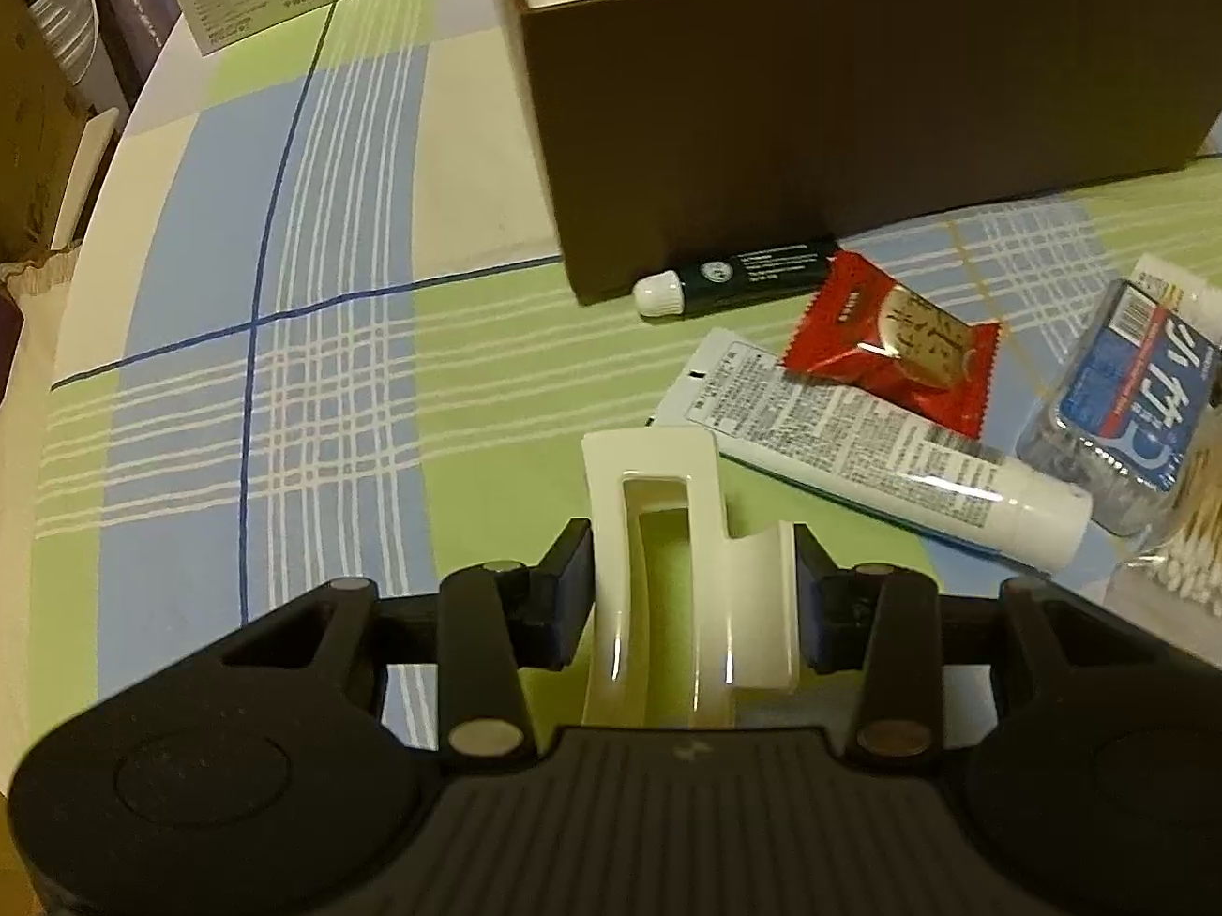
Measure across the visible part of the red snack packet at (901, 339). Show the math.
Actual size ≈ 3.5 cm
Endpoints: (881, 397), (918, 295)
Size in the image = √((918 − 881)² + (397 − 295)²) = 109 px
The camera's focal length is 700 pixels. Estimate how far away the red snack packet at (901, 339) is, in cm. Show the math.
Distance = focal length × actual size / size in the image = 700 × 3.5 / 109 = 22.5 cm
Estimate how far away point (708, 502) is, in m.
0.147
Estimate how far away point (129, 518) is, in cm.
19.8
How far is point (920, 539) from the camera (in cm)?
20.5
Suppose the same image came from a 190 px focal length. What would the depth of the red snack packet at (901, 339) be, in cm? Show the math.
Distance = focal length × actual size / size in the image = 190 × 3.5 / 109 = 6.1 cm
